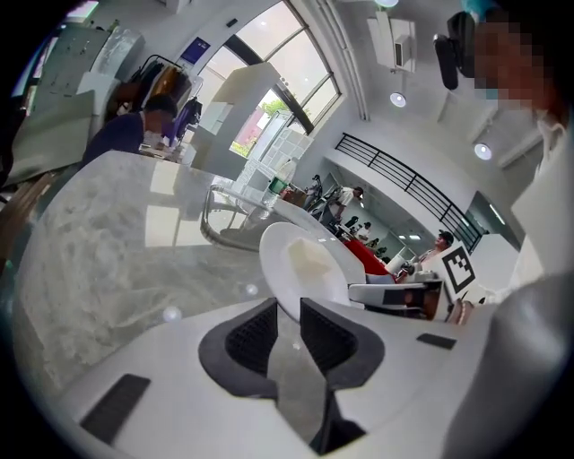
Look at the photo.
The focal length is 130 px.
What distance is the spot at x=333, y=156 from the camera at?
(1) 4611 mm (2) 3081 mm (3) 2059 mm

(1)

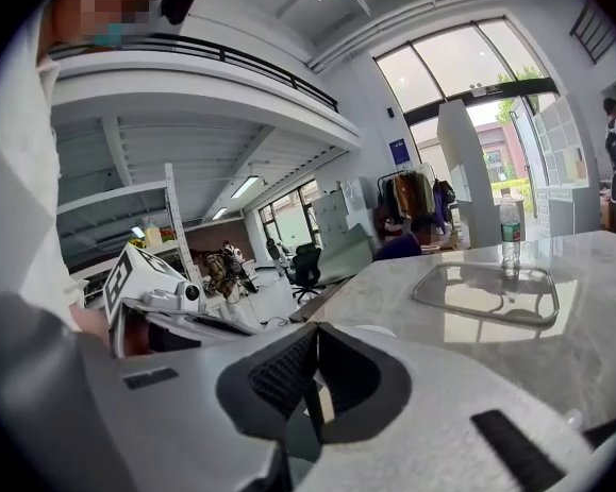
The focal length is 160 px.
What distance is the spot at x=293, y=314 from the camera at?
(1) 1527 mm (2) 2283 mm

(2)

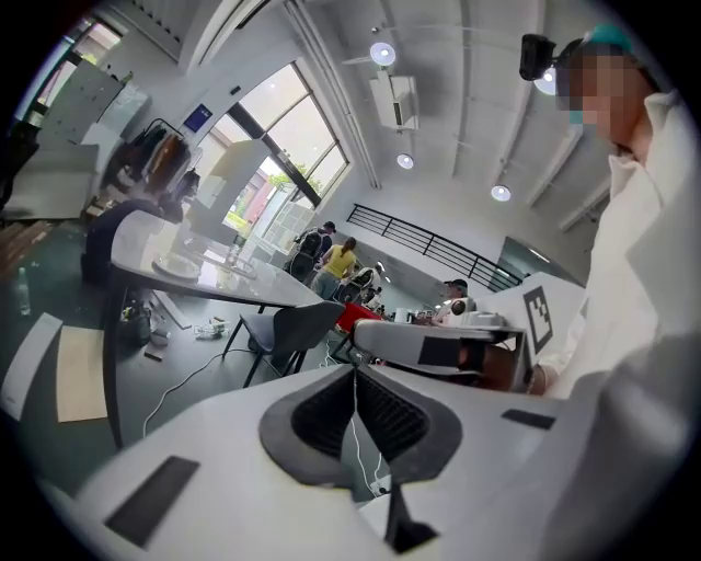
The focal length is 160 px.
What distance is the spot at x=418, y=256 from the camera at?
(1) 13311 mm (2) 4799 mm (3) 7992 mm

(2)

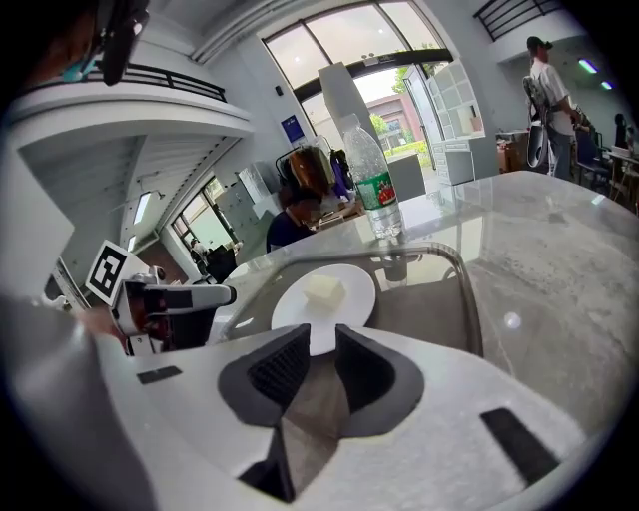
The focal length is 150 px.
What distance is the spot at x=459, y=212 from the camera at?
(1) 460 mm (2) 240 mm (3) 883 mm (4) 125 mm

(2)

